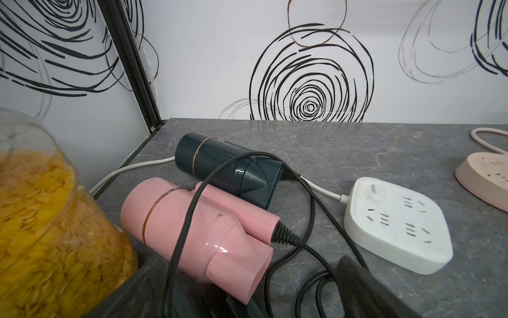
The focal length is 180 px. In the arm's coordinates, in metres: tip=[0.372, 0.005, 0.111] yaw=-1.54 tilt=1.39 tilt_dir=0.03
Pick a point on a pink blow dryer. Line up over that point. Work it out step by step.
Pink blow dryer: pixel (226, 257)
Going straight down, the gripper lands at: (253, 312)
Offset right in the picture: about -0.022 m
Offset up in the picture: about 0.028 m
Picture right, in the arm's axes = (cos(yaw), sin(yaw)) = (cos(-1.54), sin(-1.54)) = (0.031, -1.000)
Picture up, in the arm's axes = (-sin(yaw), cos(yaw)) = (1.000, 0.031)
Move = offset right * picture right + offset up * picture up = -0.022 * (0.031, -1.000) + 0.028 * (1.000, 0.031) = (0.027, 0.023) m
Goal = tip + move = (0.372, 0.005) + (0.027, 0.023) = (0.399, 0.028) m
Distance to move = sqrt(0.027^2 + 0.023^2) = 0.035 m
Lined up already (within 0.02 m)? 0.035 >= 0.02, so no
